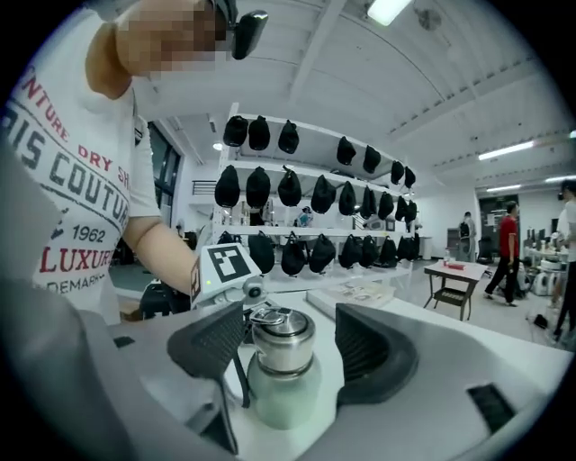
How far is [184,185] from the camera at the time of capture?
16.490 ft

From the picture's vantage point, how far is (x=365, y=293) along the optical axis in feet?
1.177

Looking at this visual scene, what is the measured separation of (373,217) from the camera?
4.806 ft

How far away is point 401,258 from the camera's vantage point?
1123 millimetres

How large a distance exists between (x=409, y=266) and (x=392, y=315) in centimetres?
182.1

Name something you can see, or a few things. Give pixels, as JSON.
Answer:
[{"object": "lid", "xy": [283, 340]}, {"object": "bottle", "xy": [281, 386]}]

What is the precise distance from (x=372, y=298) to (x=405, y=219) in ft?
4.370

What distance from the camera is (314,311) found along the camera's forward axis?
13.78 inches

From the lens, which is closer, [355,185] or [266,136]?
[266,136]

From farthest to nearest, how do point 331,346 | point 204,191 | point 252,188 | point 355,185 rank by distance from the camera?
point 204,191 > point 355,185 > point 252,188 > point 331,346

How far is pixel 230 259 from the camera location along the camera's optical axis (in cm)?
17.0

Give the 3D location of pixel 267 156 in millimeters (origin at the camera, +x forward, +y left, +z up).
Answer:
(1341, 216, 856)

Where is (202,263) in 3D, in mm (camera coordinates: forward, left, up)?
(138, 97, -32)

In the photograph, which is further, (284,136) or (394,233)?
(394,233)

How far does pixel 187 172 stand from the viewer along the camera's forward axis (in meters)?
5.036

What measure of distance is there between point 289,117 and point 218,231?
2.146 m

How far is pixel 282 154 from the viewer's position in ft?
4.256

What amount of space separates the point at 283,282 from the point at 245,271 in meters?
0.741
